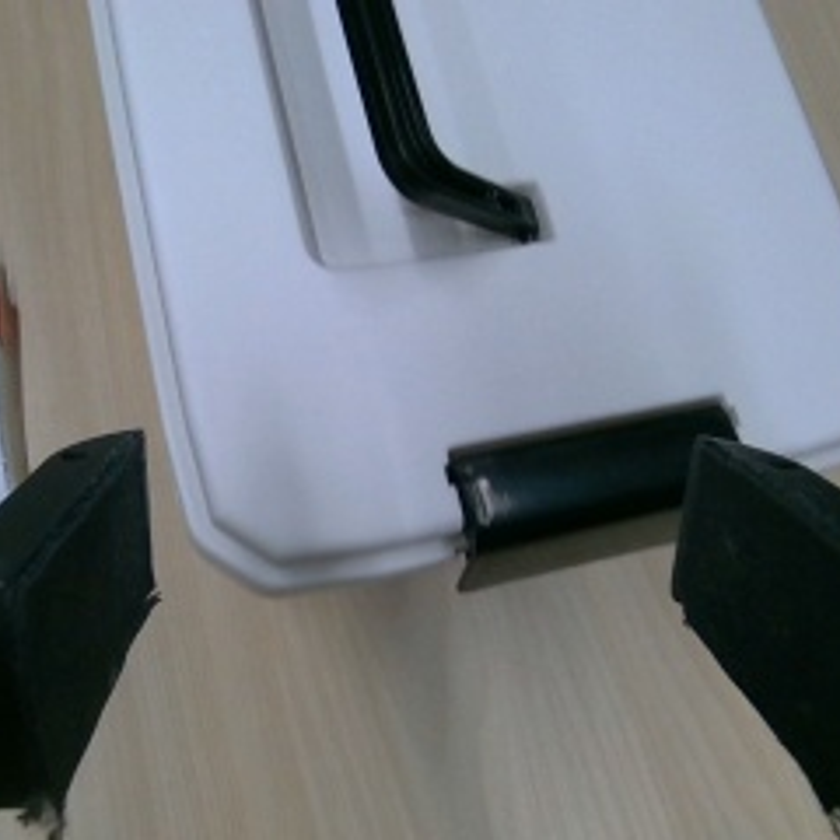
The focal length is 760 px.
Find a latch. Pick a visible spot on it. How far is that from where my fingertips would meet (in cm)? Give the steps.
Where the fingertips would meet: at (398, 478), depth ≈ 11.2 cm
Latch: at (593, 477), depth ≈ 16.4 cm
Forward = object depth − fingertip depth = 16.4 − 11.2 = 5.2 cm
Right of the fingertips ≈ 4.6 cm
Down from the fingertips ≈ 0.4 cm
Straight-line distance = √(forward² + right² + down²) = √(5.2² + 4.6² + 0.4²) = 7.0 cm
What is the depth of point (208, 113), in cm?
17.1
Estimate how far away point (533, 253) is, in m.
0.18
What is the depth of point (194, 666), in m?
0.28
